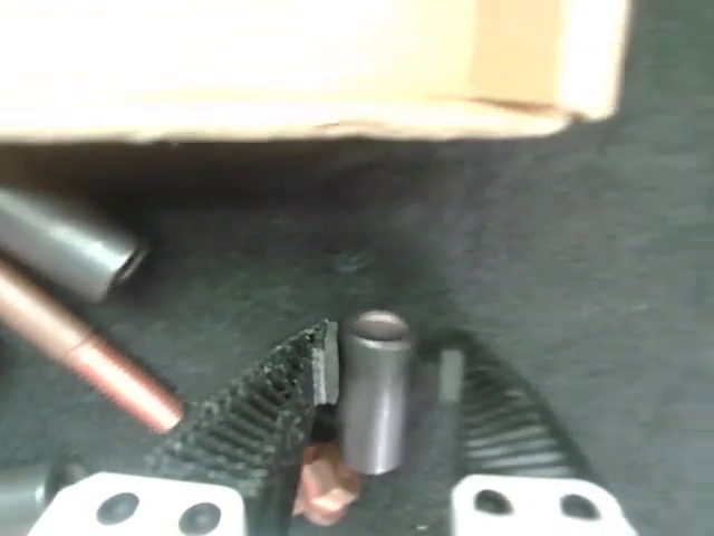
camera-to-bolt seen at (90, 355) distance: 11 cm.
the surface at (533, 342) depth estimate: 12 cm.
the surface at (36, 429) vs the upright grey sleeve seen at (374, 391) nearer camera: The upright grey sleeve seen at (374, 391).
